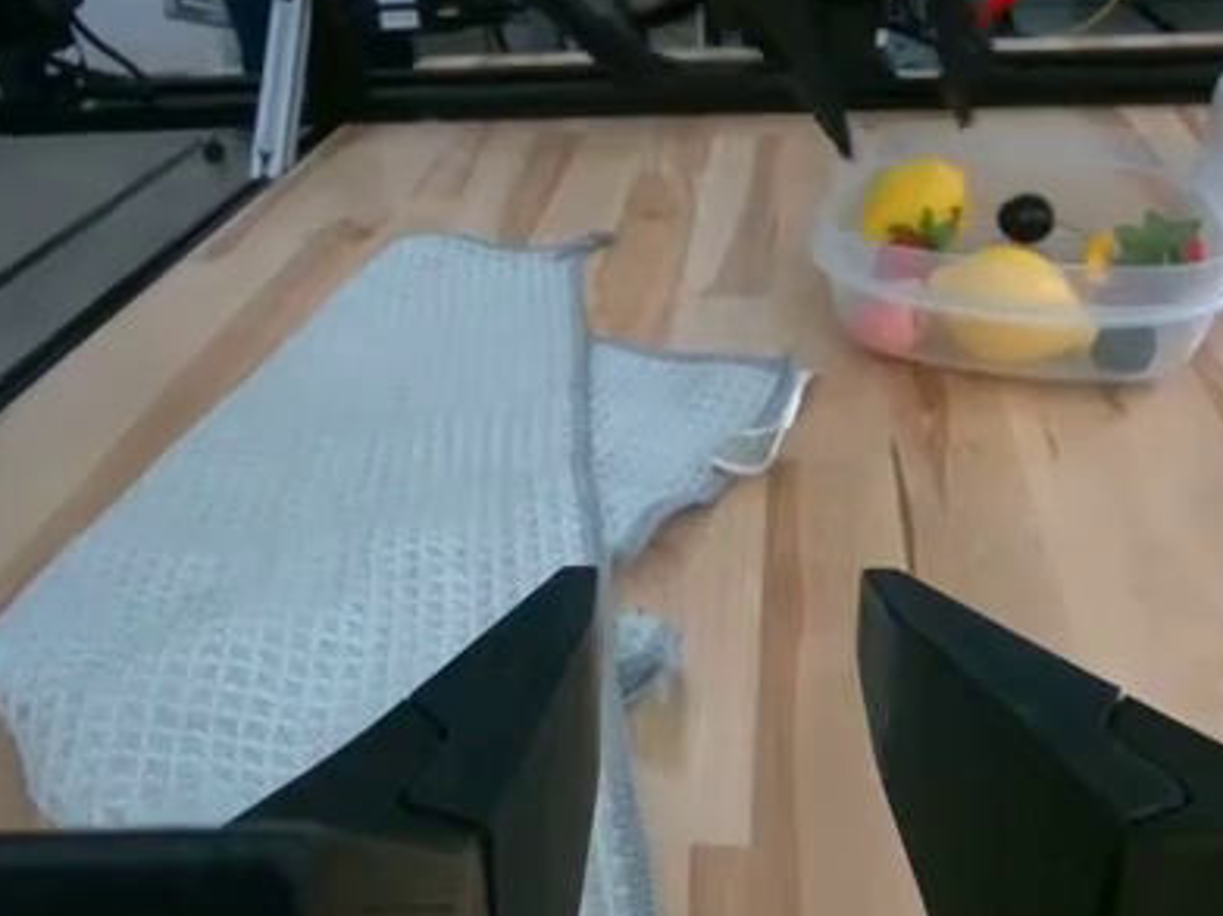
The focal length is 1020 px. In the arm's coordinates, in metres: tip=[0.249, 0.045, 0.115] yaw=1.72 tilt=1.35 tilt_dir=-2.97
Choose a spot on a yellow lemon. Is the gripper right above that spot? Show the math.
Yellow lemon: pixel (1008, 298)
Where the gripper would land: below the picture
Gap right in the picture: about 0.106 m
Gap up in the picture: about 0.247 m
Picture right, in the arm's axes = (cos(yaw), sin(yaw)) = (cos(1.72), sin(1.72)) = (-0.149, 0.989)
Picture up, in the arm's axes = (-sin(yaw), cos(yaw)) = (-0.989, -0.149)
Move = gap right * picture right + gap up * picture up = 0.106 * (-0.149, 0.989) + 0.247 * (-0.989, -0.149) = (-0.260, 0.068) m
Target = tip + move = (0.249, 0.045) + (-0.260, 0.068) = (-0.011, 0.113) m
Length of the move = sqrt((-0.260)^2 + 0.068^2) = 0.269 m
Lined up (within 0.02 m)? 0.269 >= 0.02, so no
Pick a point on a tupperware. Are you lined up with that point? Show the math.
Tupperware: pixel (1215, 301)
Where the gripper would land: below the picture
Gap right in the picture: about 0.179 m
Gap up in the picture: about 0.246 m
Picture right, in the arm's axes = (cos(yaw), sin(yaw)) = (cos(1.72), sin(1.72)) = (-0.149, 0.989)
Picture up, in the arm's axes = (-sin(yaw), cos(yaw)) = (-0.989, -0.149)
Move = gap right * picture right + gap up * picture up = 0.179 * (-0.149, 0.989) + 0.246 * (-0.989, -0.149) = (-0.270, 0.140) m
Target = tip + move = (0.249, 0.045) + (-0.270, 0.140) = (-0.021, 0.185) m
Length of the move = sqrt((-0.270)^2 + 0.140^2) = 0.304 m
Lined up (within 0.02 m)? 0.304 >= 0.02, so no
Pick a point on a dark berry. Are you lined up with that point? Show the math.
Dark berry: pixel (1027, 217)
Where the gripper would land: below the picture
Gap right in the picture: about 0.150 m
Gap up in the picture: about 0.364 m
Picture right, in the arm's axes = (cos(yaw), sin(yaw)) = (cos(1.72), sin(1.72)) = (-0.149, 0.989)
Picture up, in the arm's axes = (-sin(yaw), cos(yaw)) = (-0.989, -0.149)
Move = gap right * picture right + gap up * picture up = 0.150 * (-0.149, 0.989) + 0.364 * (-0.989, -0.149) = (-0.382, 0.094) m
Target = tip + move = (0.249, 0.045) + (-0.382, 0.094) = (-0.133, 0.139) m
Length of the move = sqrt((-0.382)^2 + 0.094^2) = 0.393 m
Lined up (within 0.02 m)? 0.393 >= 0.02, so no
